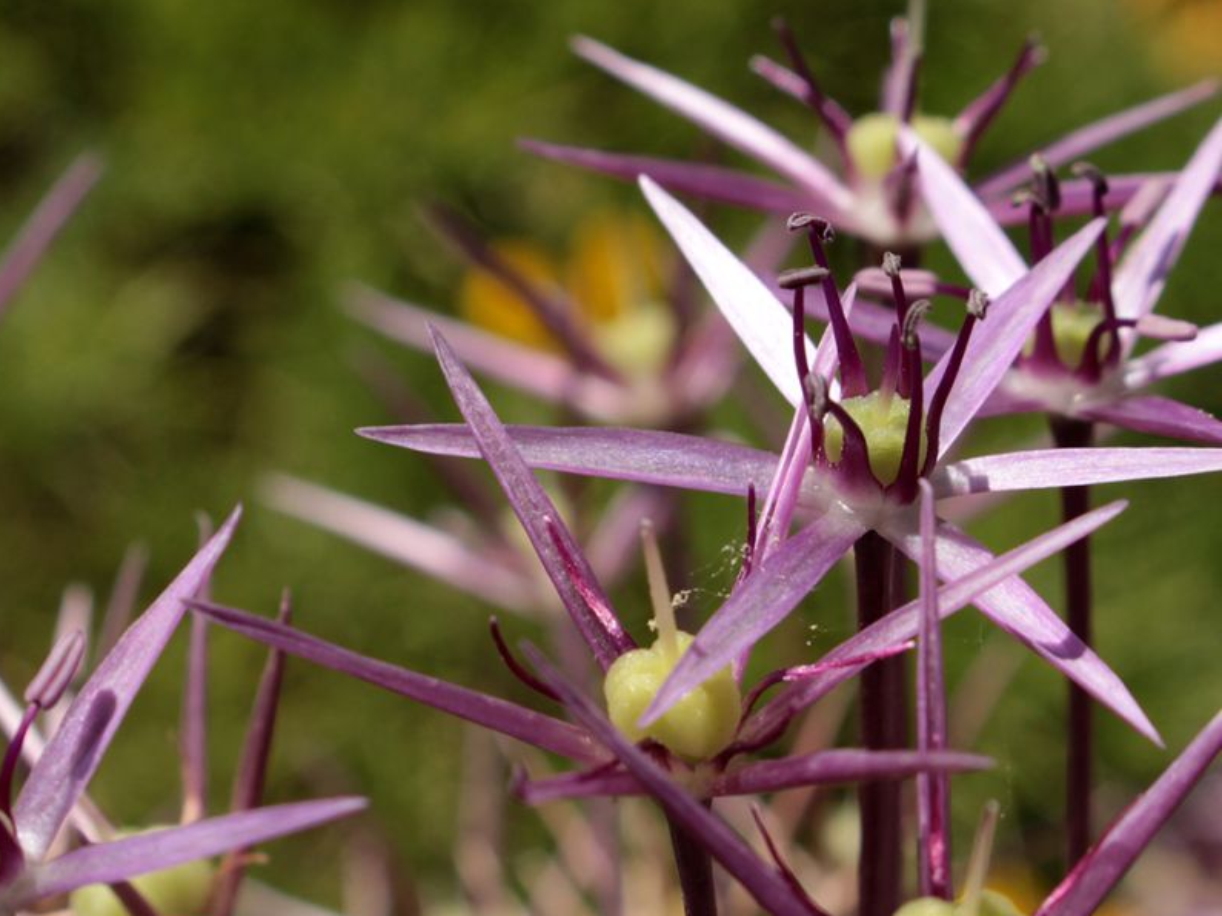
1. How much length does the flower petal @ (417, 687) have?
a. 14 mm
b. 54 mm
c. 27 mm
a. 14 mm
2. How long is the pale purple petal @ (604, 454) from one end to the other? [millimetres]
15 mm
